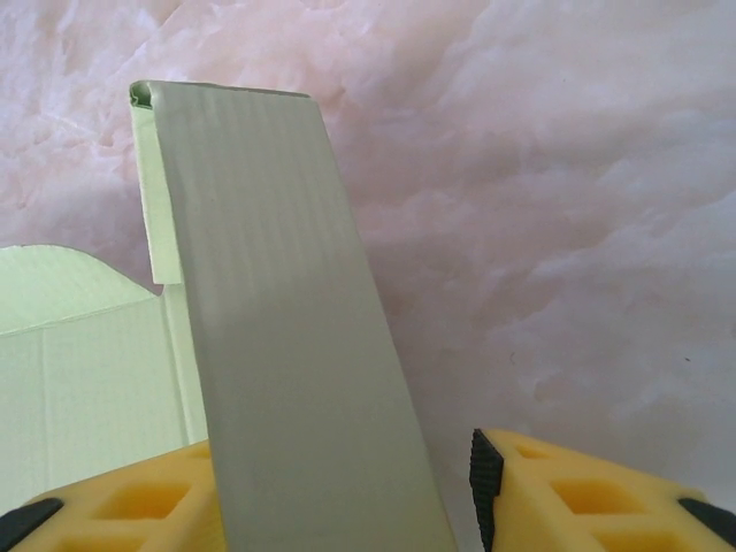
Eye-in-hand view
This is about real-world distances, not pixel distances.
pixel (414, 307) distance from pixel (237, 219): 91 mm
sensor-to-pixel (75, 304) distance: 172 mm
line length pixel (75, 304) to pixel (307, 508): 149 mm
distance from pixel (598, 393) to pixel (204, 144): 124 mm
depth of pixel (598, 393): 132 mm
